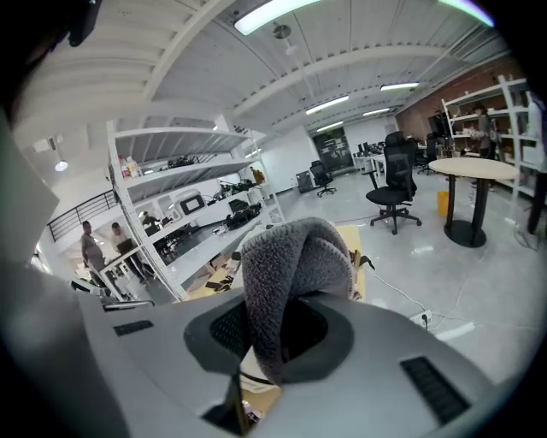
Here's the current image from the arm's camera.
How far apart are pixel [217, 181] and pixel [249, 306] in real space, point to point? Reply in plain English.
The Euclidean distance from pixel [217, 181] to pixel [249, 306] measures 4.53 m.
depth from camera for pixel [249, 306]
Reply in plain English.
Pixel [249, 306] is at a depth of 0.07 m.
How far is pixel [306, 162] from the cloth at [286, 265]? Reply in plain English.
The real-world distance between pixel [306, 162] and the cloth at [286, 265] is approximately 5.63 m.
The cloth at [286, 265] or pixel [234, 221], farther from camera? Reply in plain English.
Depth comparison of the cloth at [286, 265] and pixel [234, 221]: the farther is pixel [234, 221].
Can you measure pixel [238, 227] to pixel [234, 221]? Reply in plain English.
Pixel [238, 227] and pixel [234, 221] sit about 0.14 m from each other.
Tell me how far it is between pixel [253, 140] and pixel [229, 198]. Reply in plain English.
The vector from pixel [253, 140] to pixel [229, 198] has a length of 1.31 m.
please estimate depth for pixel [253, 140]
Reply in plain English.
The camera's distance to pixel [253, 140] comes out to 2.01 m.
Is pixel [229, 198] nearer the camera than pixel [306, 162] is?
Yes.
